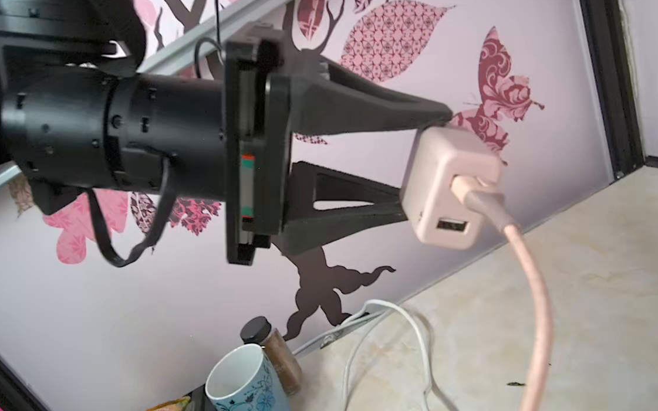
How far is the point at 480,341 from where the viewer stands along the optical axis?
1.569 feet

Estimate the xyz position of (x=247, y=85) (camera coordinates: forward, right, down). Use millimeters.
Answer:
(163, -34, -45)

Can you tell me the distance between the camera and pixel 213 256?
0.598 meters

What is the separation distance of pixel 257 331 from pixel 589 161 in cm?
59.2

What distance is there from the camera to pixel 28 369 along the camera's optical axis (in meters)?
0.572

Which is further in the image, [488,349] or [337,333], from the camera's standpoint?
[337,333]

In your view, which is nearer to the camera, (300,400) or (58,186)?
(58,186)

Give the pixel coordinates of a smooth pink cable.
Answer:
[544, 332]

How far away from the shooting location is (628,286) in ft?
1.508

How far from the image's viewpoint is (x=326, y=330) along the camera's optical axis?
0.671m

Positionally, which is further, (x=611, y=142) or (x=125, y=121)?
(x=611, y=142)

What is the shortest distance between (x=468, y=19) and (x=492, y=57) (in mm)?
64

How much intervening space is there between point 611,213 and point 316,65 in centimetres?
54.7

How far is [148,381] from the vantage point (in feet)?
2.036

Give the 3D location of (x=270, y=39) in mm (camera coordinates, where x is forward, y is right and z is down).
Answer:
(168, -25, -64)

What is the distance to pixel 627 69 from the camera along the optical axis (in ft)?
2.079

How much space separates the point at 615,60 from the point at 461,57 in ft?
0.731

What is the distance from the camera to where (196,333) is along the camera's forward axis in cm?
62.0
